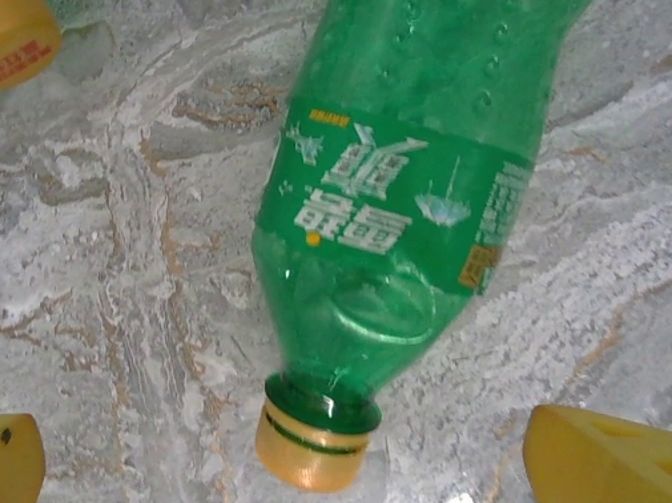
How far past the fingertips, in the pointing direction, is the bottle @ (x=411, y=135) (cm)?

3.0 cm

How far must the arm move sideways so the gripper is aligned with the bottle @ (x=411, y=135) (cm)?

right 2.5 cm

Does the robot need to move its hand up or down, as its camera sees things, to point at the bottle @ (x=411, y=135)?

up

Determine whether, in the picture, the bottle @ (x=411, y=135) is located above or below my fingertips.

above

